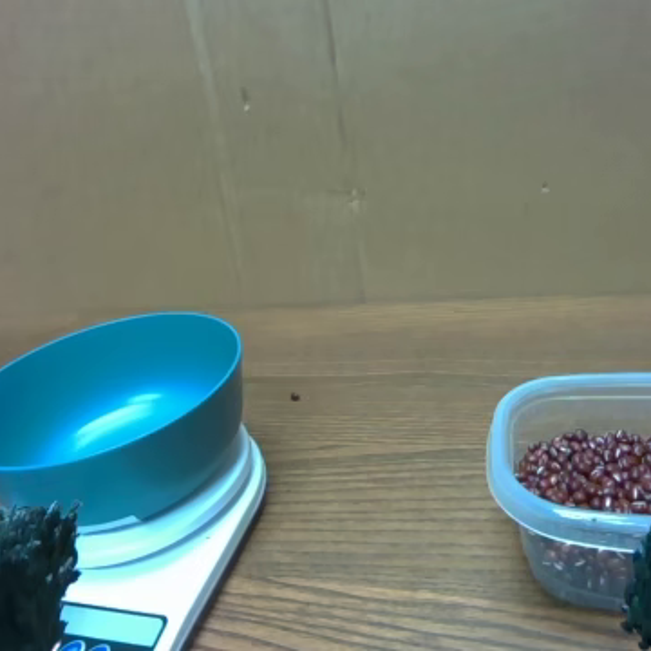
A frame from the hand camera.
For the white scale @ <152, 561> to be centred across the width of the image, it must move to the right.
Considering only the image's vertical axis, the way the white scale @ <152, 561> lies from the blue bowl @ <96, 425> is down.
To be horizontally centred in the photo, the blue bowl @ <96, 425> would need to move right.
